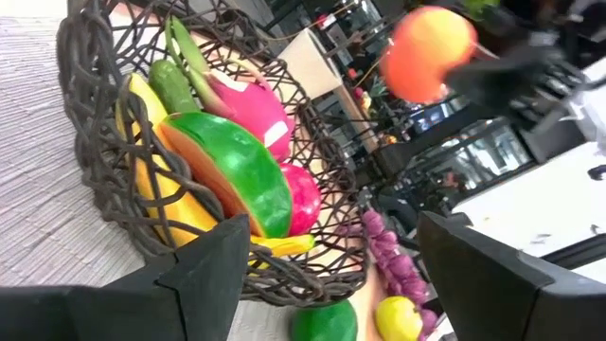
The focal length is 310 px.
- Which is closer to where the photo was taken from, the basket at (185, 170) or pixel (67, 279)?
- The basket at (185, 170) is the nearer one.
